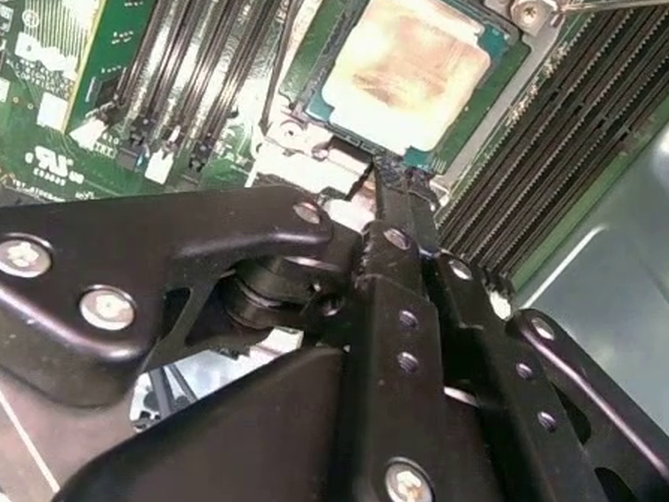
What distance separates the surface at (644, 447) from the camera (mm)? Just the number.
=> 98
More than 400mm between the camera and the cpu near (404, 56)? Write 1 for yes and 0 for no.
=> 0
From the camera, how far is the surface at (126, 307) (mm)? Just the number.
=> 71
is the camera less than 110mm away from the surface at (271, 463)
Write 1 for yes and 0 for no.
=> 1
How far does the surface at (629, 493) lie from the point of view of this shot (mm)? Just the number.
=> 98
how far away is the surface at (657, 405) from the camera in this shot
(Unit: mm) Just the number.
=> 165
The surface at (361, 236) vs the surface at (343, 143): is the first one farther from the camera? Write 1 for yes and 0 for no.
=> 0
